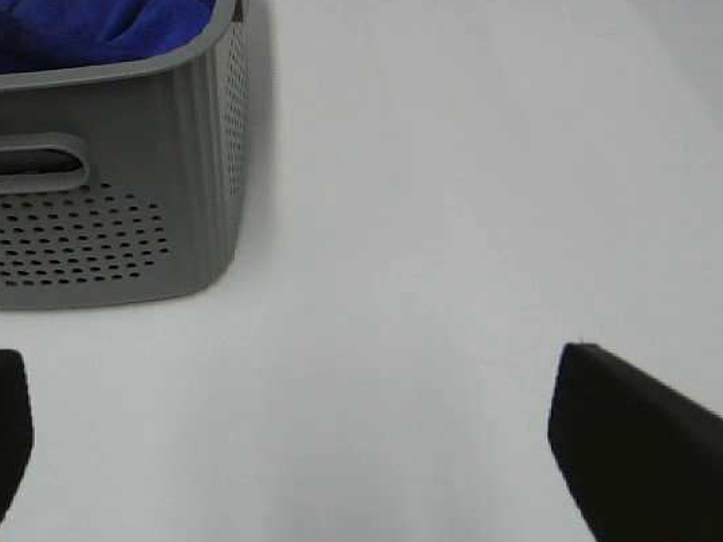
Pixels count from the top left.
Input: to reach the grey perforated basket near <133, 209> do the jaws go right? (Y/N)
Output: N.
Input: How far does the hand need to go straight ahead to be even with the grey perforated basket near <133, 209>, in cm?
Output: That'd be 23.2 cm.
